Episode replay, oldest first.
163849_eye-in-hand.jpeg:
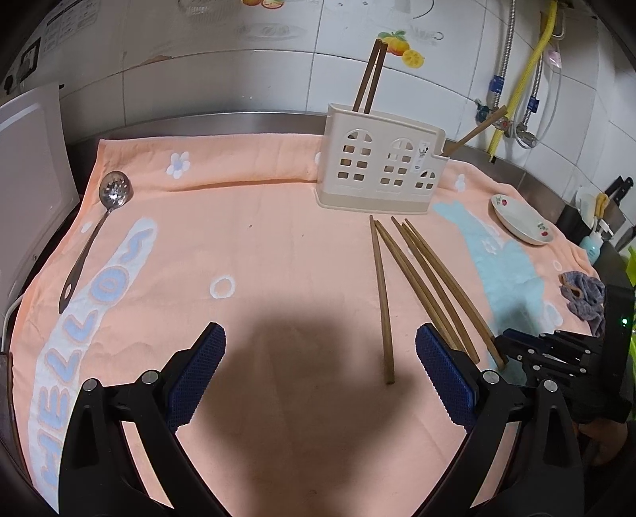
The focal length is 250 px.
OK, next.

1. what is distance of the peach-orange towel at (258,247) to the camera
Roughly 10.4in
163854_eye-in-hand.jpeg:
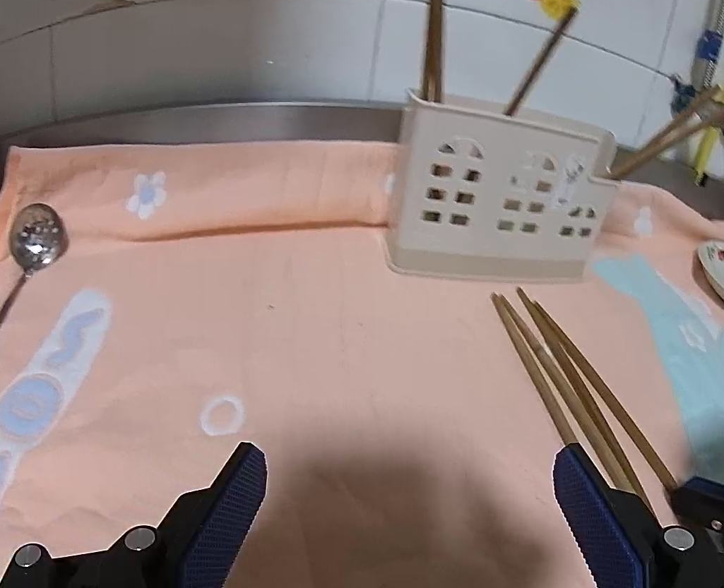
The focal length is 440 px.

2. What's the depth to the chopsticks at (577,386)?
Roughly 10.3in
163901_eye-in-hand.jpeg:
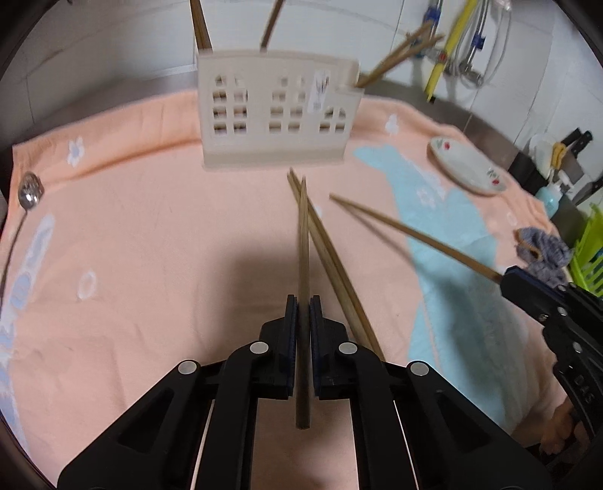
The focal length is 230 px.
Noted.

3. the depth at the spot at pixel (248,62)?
Roughly 6.5in
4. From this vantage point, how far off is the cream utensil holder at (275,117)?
Roughly 8.8in
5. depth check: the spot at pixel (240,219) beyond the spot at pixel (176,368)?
Yes
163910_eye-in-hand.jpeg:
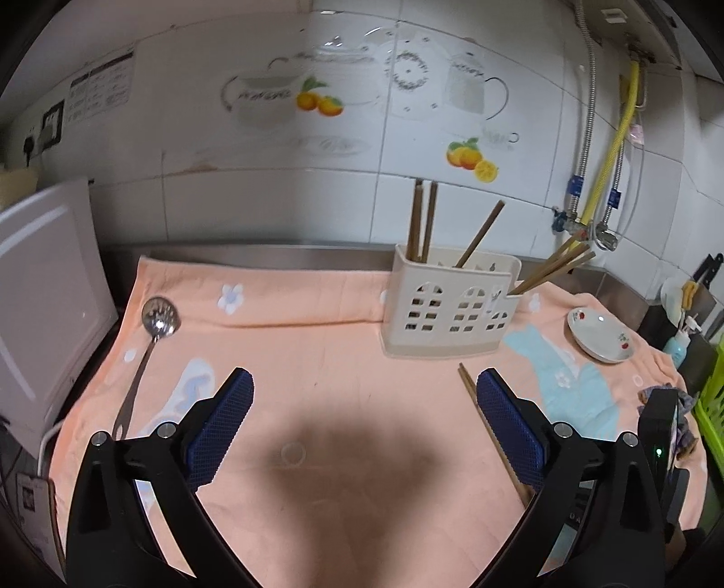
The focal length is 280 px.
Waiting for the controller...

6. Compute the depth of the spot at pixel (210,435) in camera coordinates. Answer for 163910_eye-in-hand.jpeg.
Roughly 2.7in
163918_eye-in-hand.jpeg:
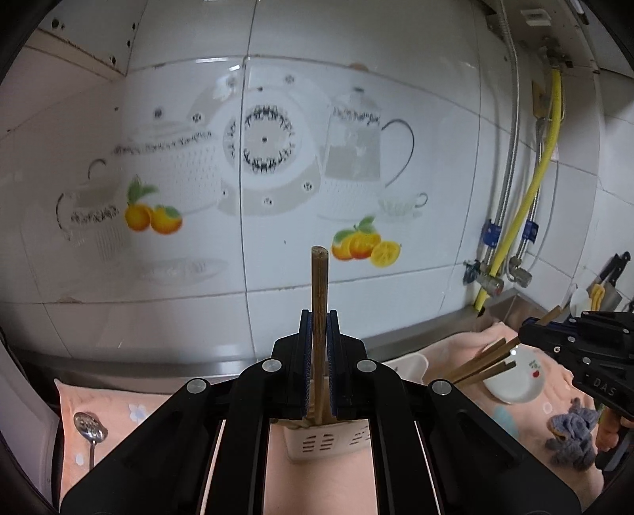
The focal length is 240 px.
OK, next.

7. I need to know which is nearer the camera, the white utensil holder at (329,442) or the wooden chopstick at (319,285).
The wooden chopstick
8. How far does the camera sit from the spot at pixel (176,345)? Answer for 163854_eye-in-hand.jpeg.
Roughly 10.5in
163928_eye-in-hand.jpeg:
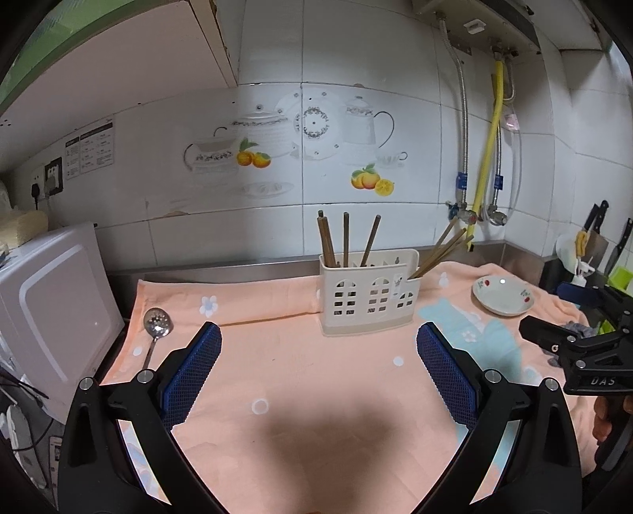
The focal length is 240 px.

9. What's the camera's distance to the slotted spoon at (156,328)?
Roughly 15.7in
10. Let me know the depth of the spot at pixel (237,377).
Roughly 13.2in
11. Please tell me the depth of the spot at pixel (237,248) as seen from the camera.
Roughly 18.8in
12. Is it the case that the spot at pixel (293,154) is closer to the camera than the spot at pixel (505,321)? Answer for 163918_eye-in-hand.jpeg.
Yes
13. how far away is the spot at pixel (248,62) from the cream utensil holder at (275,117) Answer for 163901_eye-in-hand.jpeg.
Roughly 2.8in
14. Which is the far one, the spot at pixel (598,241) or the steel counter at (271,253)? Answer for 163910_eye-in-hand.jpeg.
The spot at pixel (598,241)
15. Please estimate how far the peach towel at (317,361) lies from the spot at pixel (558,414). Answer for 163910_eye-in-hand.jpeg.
Roughly 13.6in
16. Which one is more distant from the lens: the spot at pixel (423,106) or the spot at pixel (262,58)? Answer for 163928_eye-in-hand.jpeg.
The spot at pixel (423,106)
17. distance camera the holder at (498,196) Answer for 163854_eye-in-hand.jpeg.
Roughly 12.5in
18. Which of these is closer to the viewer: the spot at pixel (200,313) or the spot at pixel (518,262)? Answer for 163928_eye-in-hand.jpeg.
The spot at pixel (200,313)
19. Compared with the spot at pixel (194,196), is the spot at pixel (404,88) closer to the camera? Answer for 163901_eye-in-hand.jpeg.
No
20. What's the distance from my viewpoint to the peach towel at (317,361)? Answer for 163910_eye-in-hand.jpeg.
Roughly 13.7in
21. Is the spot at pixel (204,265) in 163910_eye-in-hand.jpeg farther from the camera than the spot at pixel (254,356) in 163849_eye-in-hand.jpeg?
Yes
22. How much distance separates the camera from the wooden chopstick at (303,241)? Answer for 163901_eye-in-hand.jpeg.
Roughly 7.7in
